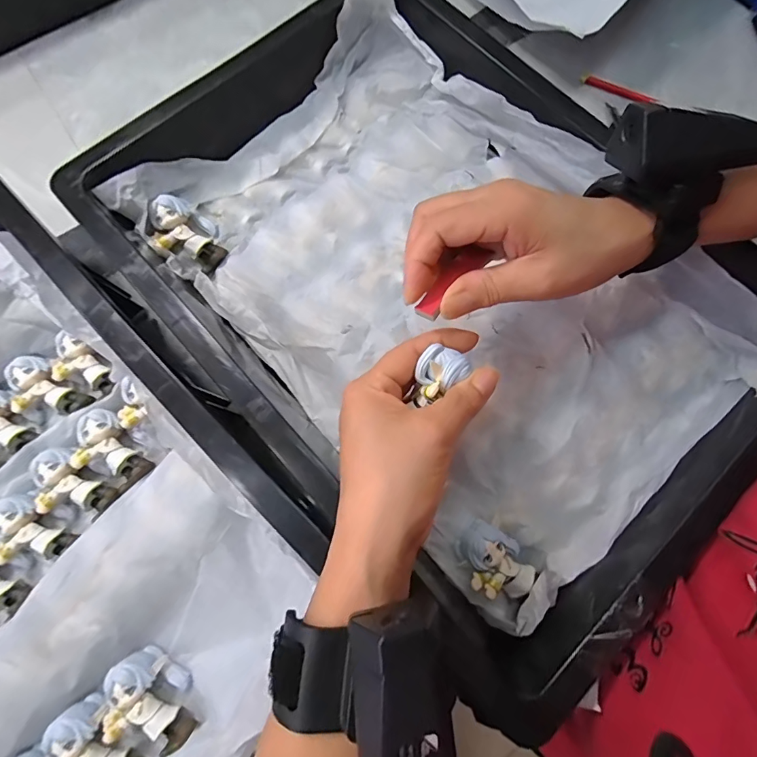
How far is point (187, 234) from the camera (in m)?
0.32
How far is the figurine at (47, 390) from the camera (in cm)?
31.4
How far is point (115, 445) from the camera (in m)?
0.29
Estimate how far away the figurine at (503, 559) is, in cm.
27.1
